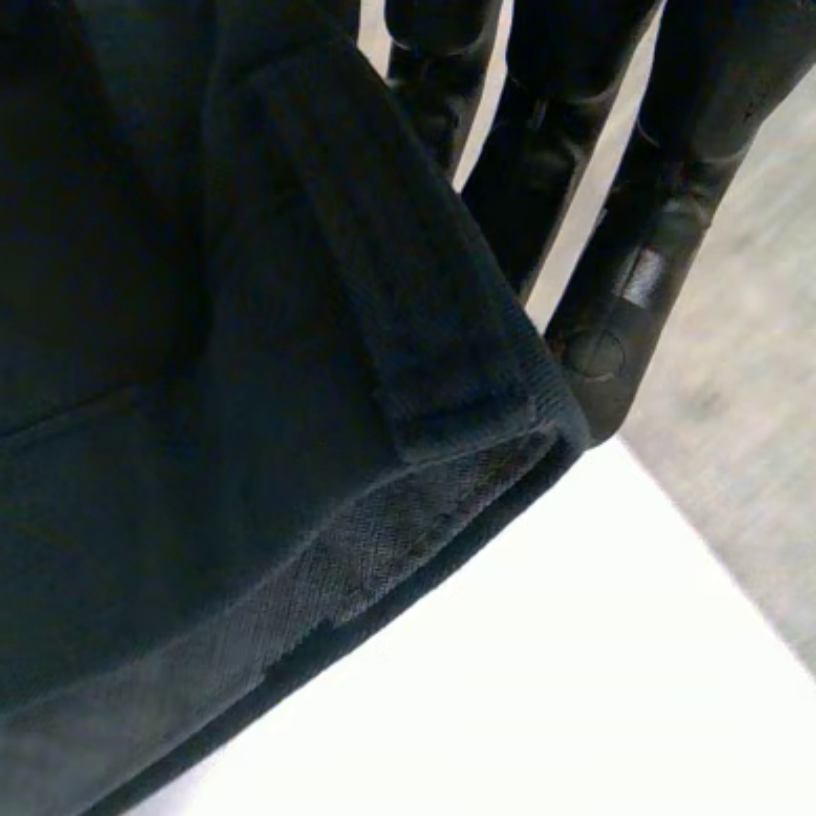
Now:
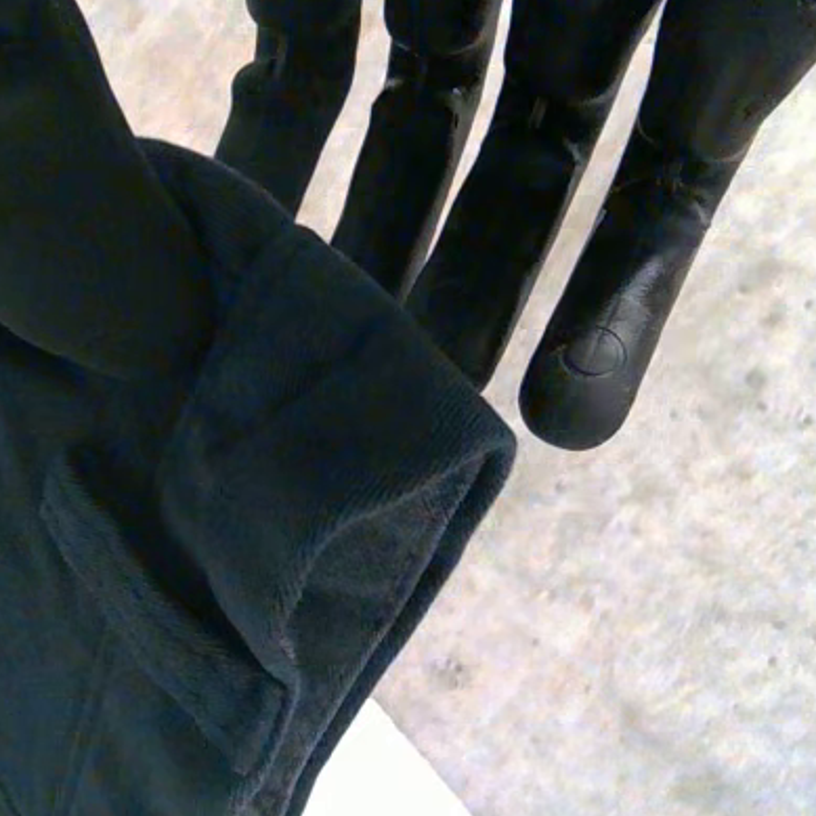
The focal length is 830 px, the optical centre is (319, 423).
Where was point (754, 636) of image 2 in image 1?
out of view
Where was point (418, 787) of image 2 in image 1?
[655, 514]
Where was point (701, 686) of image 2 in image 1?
out of view
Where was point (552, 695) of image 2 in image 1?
out of view
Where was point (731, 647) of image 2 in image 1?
out of view
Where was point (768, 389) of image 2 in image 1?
out of view
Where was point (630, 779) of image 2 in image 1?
out of view
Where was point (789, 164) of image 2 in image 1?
out of view
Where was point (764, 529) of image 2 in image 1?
out of view
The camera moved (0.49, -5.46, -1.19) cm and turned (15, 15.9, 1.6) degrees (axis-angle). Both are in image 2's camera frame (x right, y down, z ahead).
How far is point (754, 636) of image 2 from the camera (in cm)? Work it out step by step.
Same point in image 1: out of view, so can't triangulate
Depth by eye ≈ 60.9 cm
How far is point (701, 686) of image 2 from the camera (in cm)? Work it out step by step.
Same point in image 1: out of view, so can't triangulate
Depth by eye ≈ 62.0 cm
